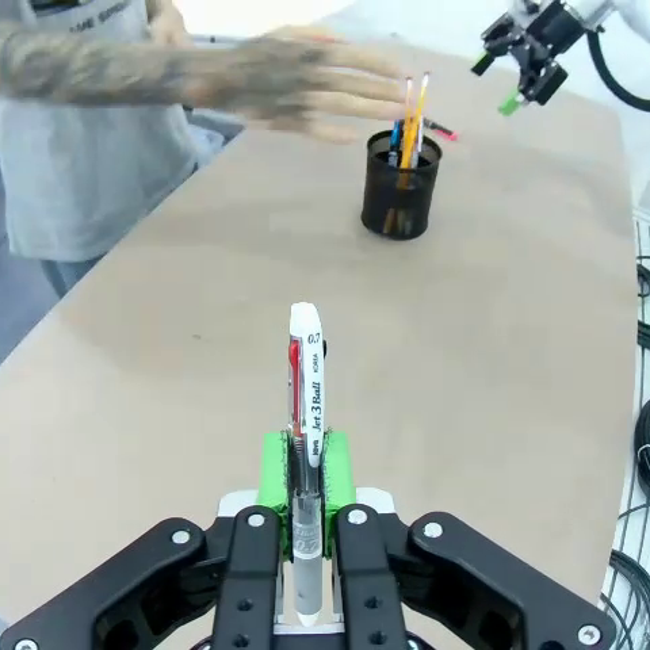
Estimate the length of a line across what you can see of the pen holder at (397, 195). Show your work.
True span ~ 7.5 cm
Opposite edges: (366, 180), (433, 192)
Apparent span = sqrt((433 - 366)**2 + (192 - 180)**2) = 68 px
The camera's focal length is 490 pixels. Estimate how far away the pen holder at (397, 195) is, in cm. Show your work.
Depth = focal length * true span / apparent span = 490 * 7.5 / 68 = 54.0 cm
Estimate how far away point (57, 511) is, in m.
0.361
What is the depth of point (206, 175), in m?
0.626
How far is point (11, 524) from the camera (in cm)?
35.1
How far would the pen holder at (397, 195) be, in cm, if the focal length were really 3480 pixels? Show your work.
Depth = focal length * true span / apparent span = 3480 * 7.5 / 68 = 383.8 cm
